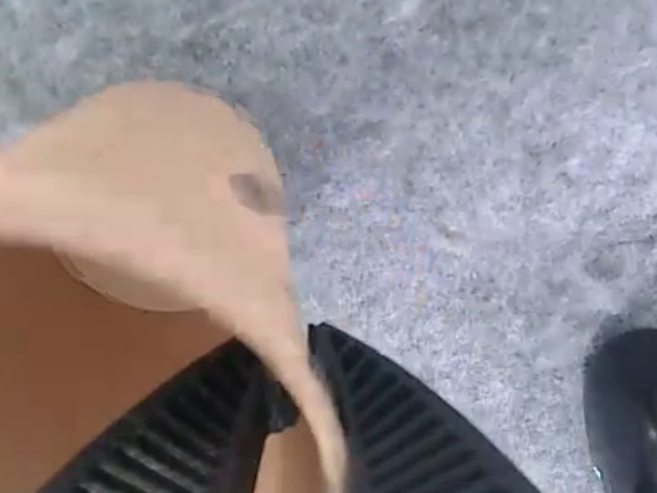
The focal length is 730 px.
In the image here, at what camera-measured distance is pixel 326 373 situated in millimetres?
117

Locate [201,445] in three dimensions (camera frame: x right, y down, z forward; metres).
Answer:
(-0.017, 0.027, 0.100)

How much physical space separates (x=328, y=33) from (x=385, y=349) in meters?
0.080

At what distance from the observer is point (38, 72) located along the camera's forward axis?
0.153 m

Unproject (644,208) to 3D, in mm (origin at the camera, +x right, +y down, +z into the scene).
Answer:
(80, -10, 182)

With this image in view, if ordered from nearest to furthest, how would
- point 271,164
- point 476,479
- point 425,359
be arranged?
point 476,479 < point 271,164 < point 425,359

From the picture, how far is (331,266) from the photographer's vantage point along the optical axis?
177mm

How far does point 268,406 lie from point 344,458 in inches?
0.73

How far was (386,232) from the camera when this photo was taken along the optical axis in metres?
0.176

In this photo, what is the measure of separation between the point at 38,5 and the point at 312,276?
8.3cm

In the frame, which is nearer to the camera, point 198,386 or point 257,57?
point 198,386

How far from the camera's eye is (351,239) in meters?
0.175

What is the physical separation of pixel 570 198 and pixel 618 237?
18 mm

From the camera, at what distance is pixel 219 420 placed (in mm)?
105

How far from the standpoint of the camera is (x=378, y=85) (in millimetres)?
163

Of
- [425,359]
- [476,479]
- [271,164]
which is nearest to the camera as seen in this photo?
[476,479]

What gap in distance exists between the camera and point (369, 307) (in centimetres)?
18.2

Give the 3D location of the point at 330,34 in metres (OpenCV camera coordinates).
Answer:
(0.000, -0.046, 0.158)

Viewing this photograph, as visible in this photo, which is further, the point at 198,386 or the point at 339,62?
the point at 339,62

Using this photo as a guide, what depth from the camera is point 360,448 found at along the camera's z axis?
0.100 m

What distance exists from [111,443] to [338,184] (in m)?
0.089

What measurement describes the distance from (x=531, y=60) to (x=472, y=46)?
0.015 meters

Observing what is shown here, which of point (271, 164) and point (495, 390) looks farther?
point (495, 390)
